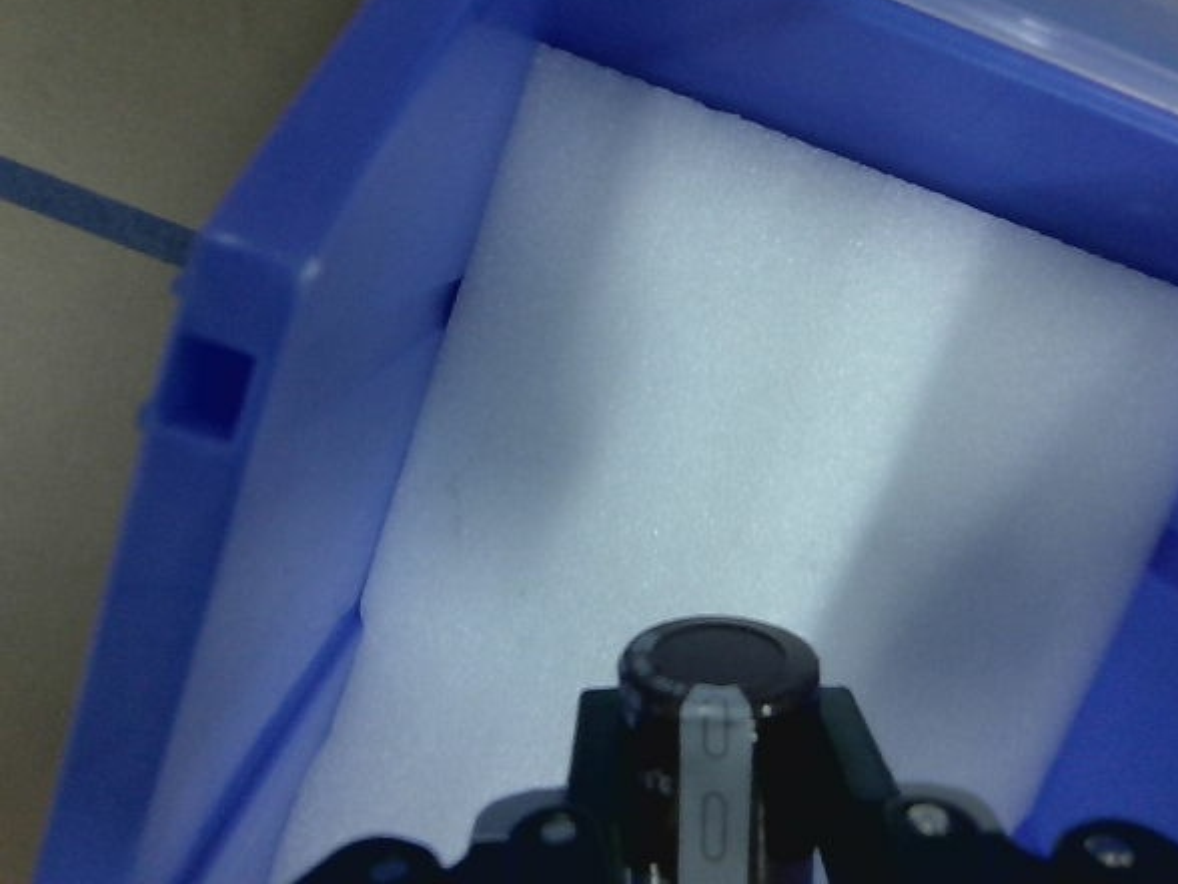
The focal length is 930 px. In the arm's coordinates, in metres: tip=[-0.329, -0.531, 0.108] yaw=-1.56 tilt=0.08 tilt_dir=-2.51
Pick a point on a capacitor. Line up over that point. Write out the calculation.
Capacitor: at (718, 692)
Where the gripper would land: (715, 745)
Gap right in the picture ≈ -0.003 m
Gap up in the picture ≈ 0.021 m
Picture right, in the arm's axes = (cos(yaw), sin(yaw)) = (cos(-1.56), sin(-1.56)) = (0.011, -1.000)
Picture up, in the arm's axes = (-sin(yaw), cos(yaw)) = (1.000, 0.011)
Move = gap right * picture right + gap up * picture up = -0.003 * (0.011, -1.000) + 0.021 * (1.000, 0.011) = (0.021, 0.003) m
New position = tip + move = (-0.329, -0.531) + (0.021, 0.003) = (-0.308, -0.528) m
Distance to move = sqrt(0.021^2 + 0.003^2) = 0.021 m
Lined up already (within 0.02 m)? 0.021 >= 0.02, so no
